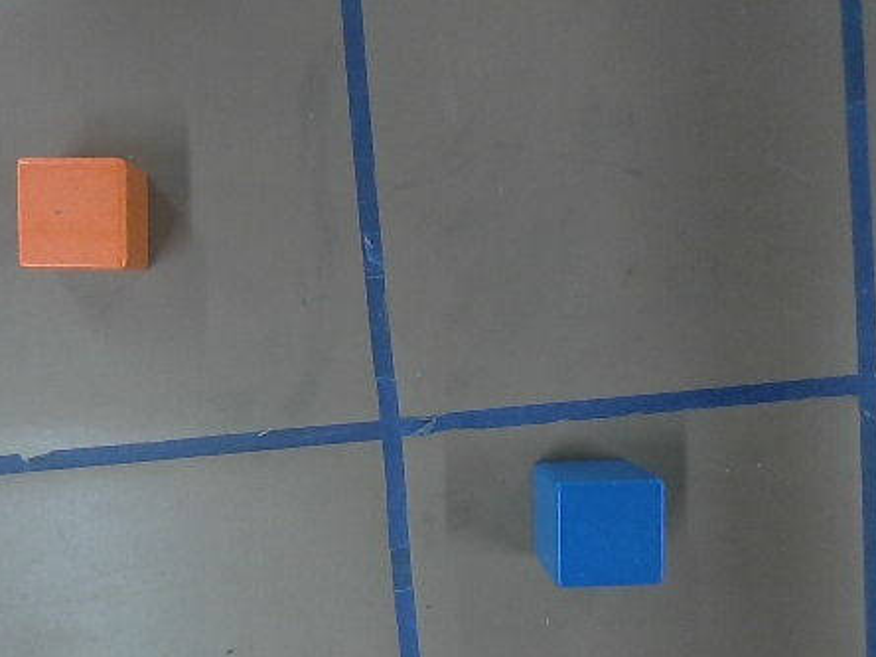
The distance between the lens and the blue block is 414 mm.
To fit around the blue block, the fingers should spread 58 mm.
